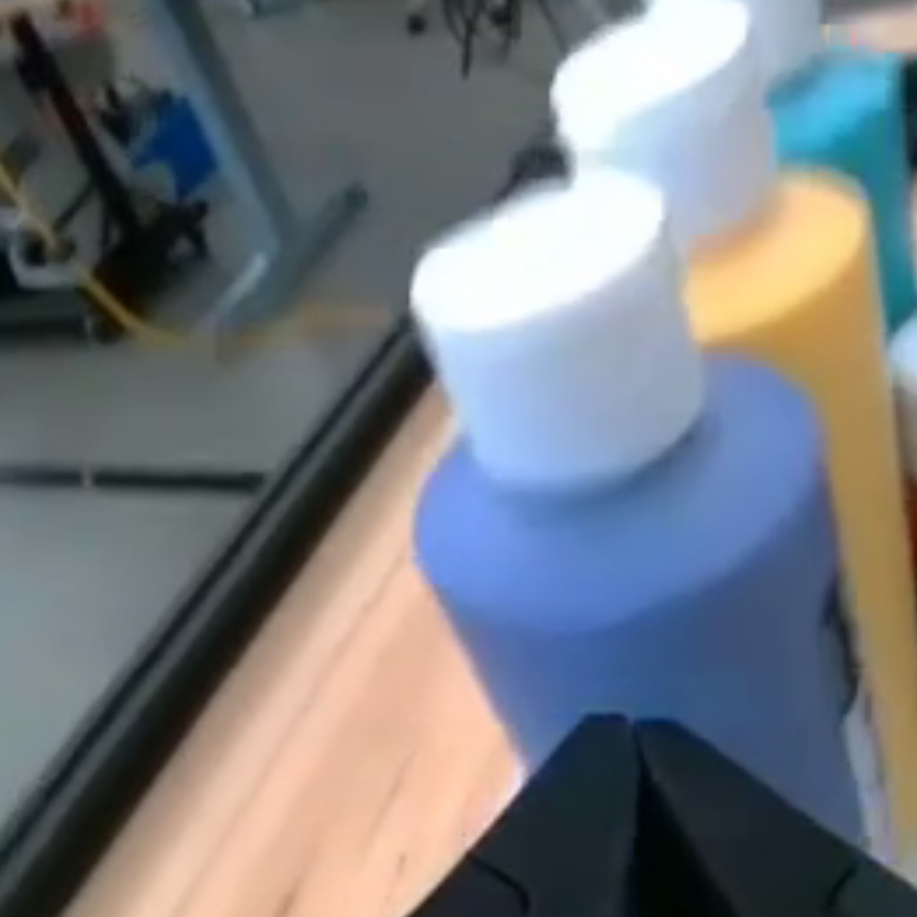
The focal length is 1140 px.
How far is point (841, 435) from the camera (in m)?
0.16
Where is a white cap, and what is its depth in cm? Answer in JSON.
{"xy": [547, 285], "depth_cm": 11.0}
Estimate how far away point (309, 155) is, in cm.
328.0
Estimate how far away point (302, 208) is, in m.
2.99
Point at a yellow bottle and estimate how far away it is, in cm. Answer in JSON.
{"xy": [656, 85], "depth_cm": 14.6}
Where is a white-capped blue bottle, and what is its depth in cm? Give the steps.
Position in the image: (628, 551)
Edges: (417, 556), (828, 490)
Apparent span = √((828 − 417)² + (556 − 490)²) = 416 px
Actual span ≈ 4.6 cm
Depth = focal length × actual span / apparent span = 1140 × 4.6 / 416 = 12.6 cm
